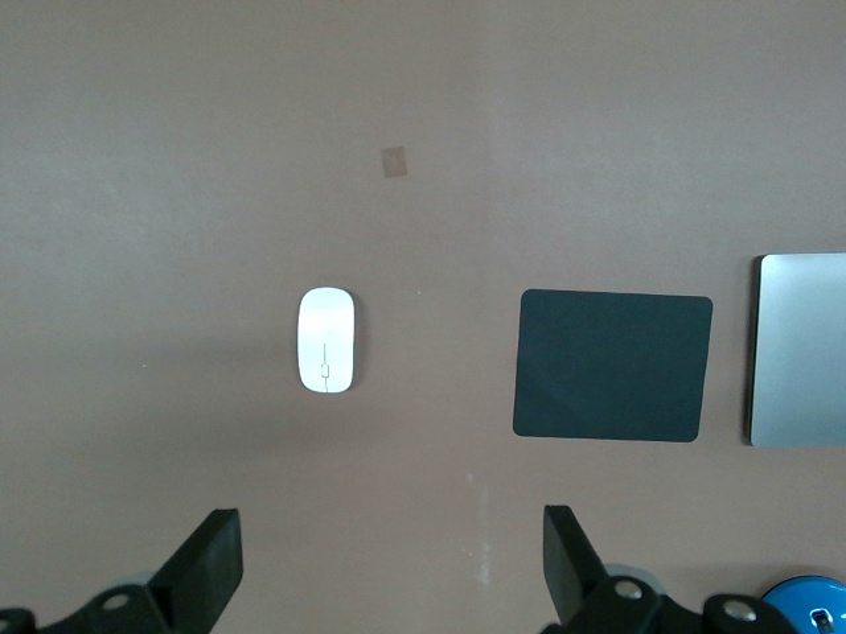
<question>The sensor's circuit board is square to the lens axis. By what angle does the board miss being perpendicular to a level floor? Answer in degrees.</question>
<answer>83 deg</answer>
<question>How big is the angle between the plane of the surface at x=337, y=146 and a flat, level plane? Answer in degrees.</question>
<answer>0 deg</answer>
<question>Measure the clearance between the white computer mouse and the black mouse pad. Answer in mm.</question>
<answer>175 mm</answer>
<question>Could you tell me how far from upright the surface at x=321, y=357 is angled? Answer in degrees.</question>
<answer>87 deg</answer>
